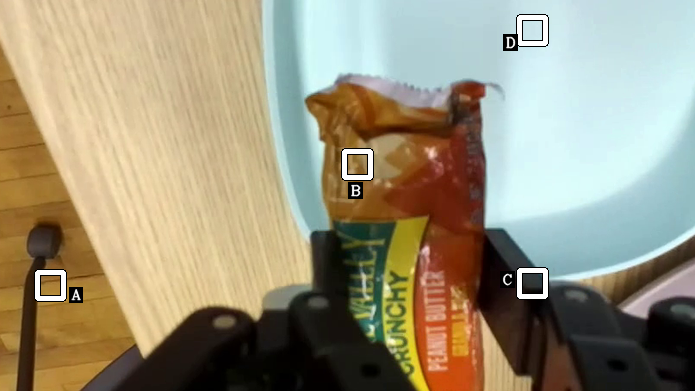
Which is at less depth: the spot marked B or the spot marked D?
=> the spot marked B
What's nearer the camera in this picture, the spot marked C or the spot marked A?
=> the spot marked C
